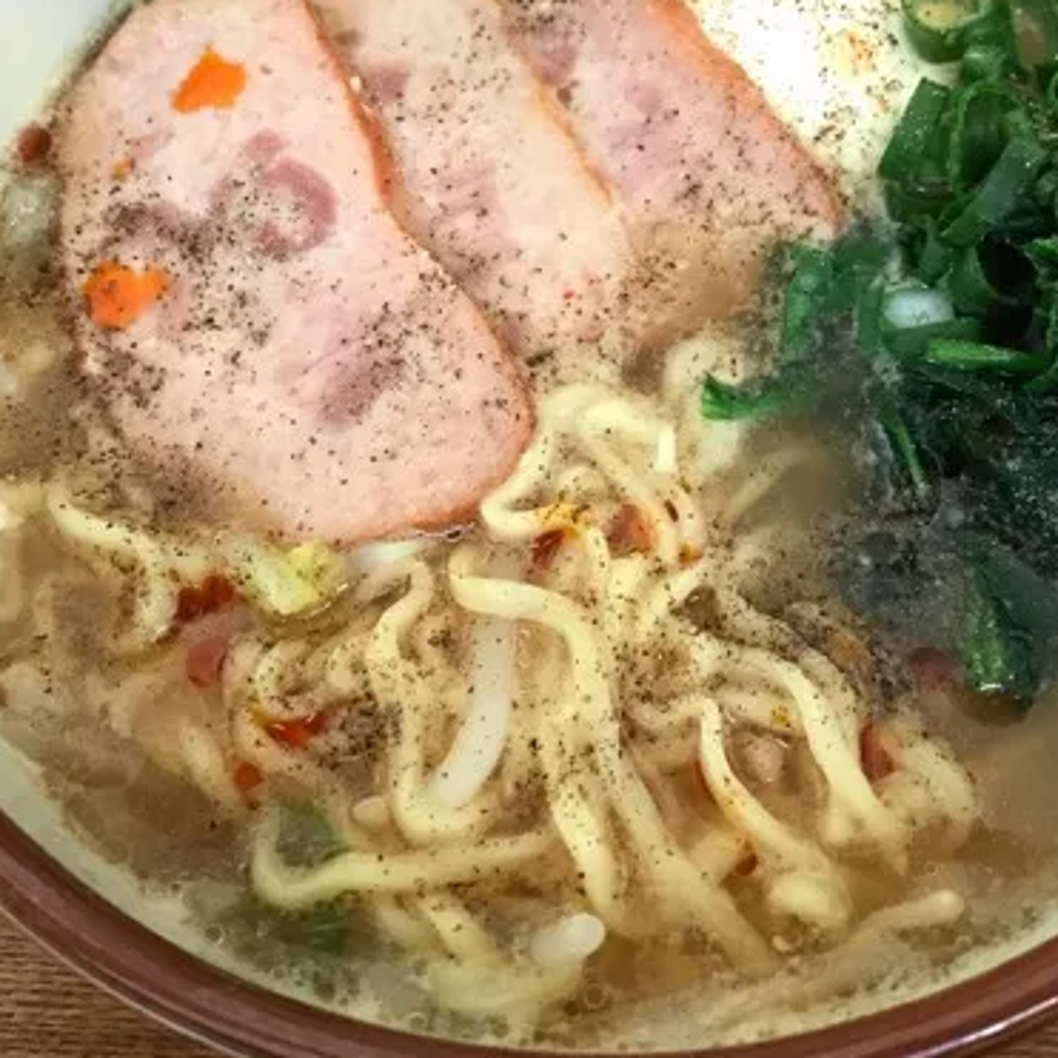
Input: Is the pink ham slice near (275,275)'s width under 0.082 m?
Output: Yes
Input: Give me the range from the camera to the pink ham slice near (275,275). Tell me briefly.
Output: From the lens, the pink ham slice near (275,275) is about 0.333 m away.
